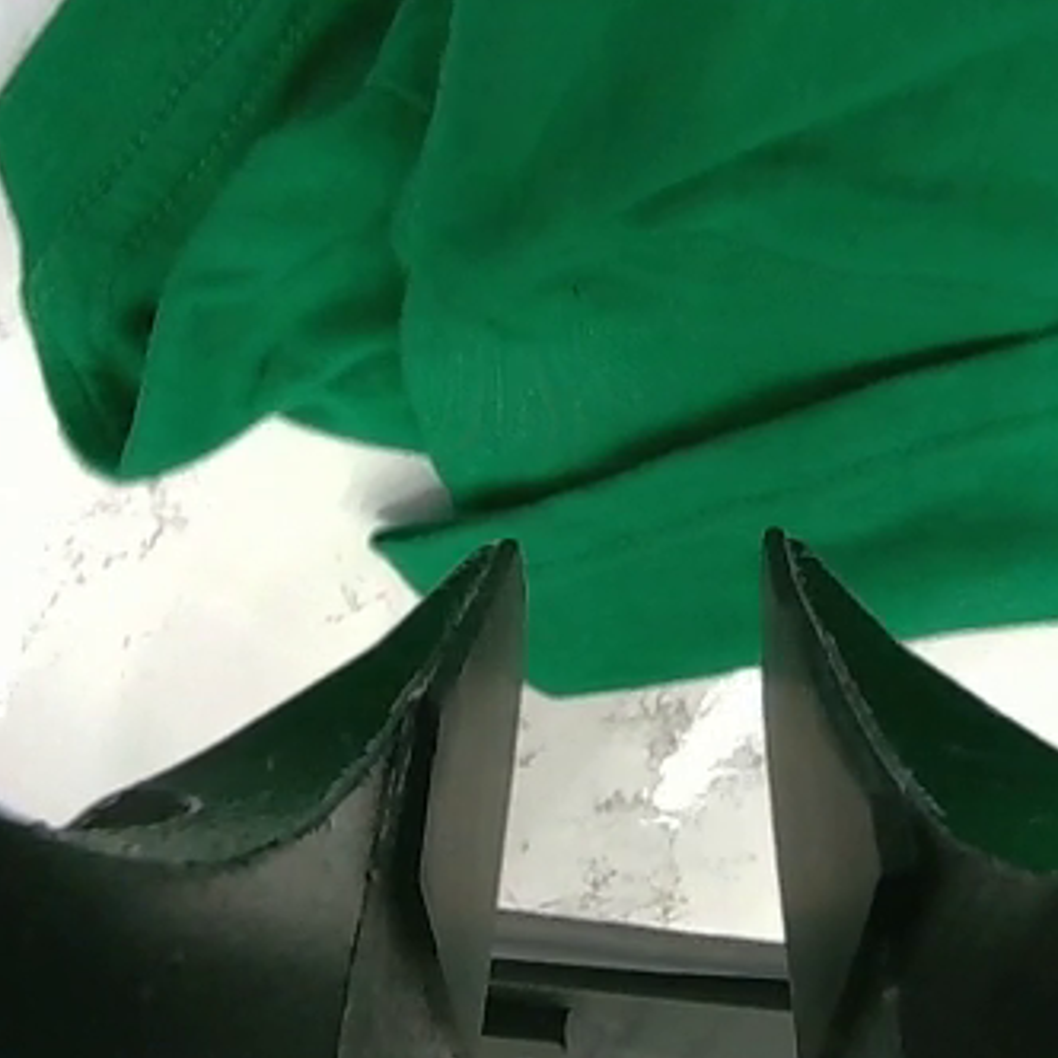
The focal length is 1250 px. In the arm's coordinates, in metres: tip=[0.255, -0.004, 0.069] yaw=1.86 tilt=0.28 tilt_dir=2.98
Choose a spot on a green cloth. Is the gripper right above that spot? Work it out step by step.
Green cloth: at (1018, 125)
Where the gripper would land: (596, 348)
Gap right in the image ≈ 0.061 m
Gap up in the image ≈ 0.033 m
Image right, in the arm's axes = (cos(yaw), sin(yaw)) = (cos(1.86), sin(1.86)) = (-0.285, 0.958)
Image up, in the arm's axes = (-sin(yaw), cos(yaw)) = (-0.958, -0.285)
Move = gap right · image right + gap up · image up = 0.061 · (-0.285, 0.958) + 0.033 · (-0.958, -0.285) = (-0.049, 0.049) m
New position = tip + move = (0.255, -0.004) + (-0.049, 0.049) = (0.206, 0.045) m
Length of the move = √((-0.049)² + 0.049²) = 0.069 m
Lined up (within 0.02 m)? 0.069 ≥ 0.02, so no
